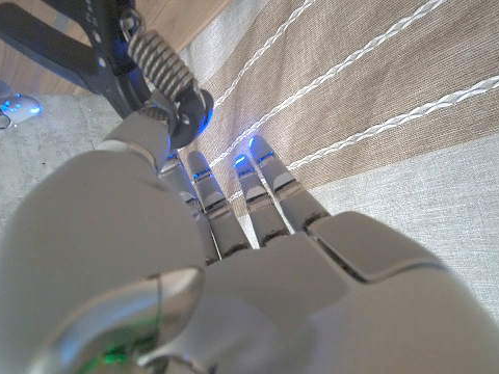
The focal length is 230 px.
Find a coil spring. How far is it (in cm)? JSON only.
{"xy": [152, 53], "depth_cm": 9.9}
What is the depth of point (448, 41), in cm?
27.7
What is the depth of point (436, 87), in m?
0.29
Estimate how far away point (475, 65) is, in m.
0.27
